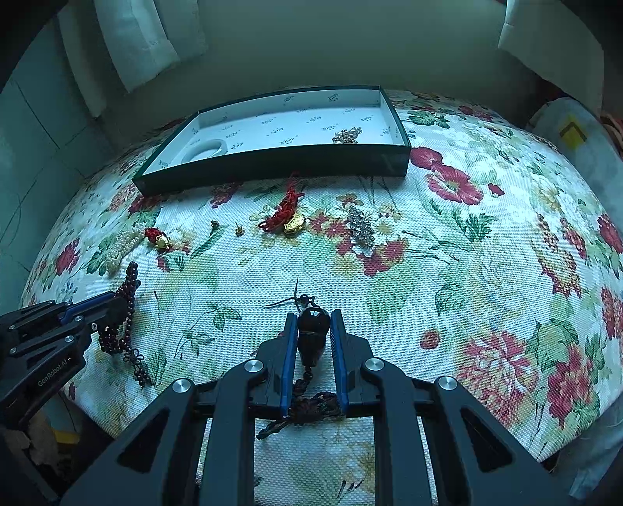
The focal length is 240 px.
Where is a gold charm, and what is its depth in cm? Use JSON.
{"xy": [295, 224], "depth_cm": 18.7}
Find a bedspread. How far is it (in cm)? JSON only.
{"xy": [487, 280], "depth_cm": 14.3}
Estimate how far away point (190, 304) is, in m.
0.163
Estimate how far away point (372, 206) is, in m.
0.195
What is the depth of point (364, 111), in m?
0.308
